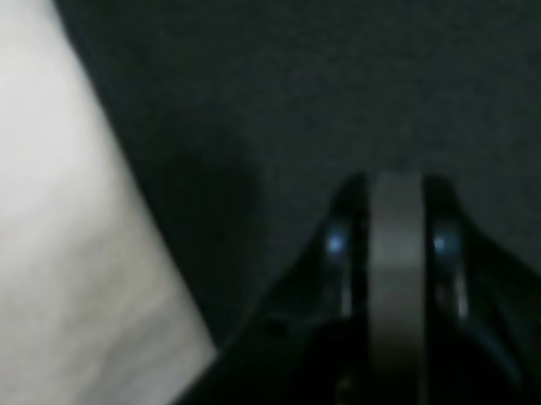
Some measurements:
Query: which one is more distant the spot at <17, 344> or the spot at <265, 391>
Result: the spot at <17, 344>
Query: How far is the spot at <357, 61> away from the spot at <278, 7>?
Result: 2 centimeters
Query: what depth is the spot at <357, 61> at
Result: 17 centimeters
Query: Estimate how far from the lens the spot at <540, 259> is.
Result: 17 centimeters
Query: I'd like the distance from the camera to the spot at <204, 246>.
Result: 17 centimeters
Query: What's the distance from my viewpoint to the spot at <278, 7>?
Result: 17 centimeters
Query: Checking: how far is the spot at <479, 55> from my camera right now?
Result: 17 centimeters
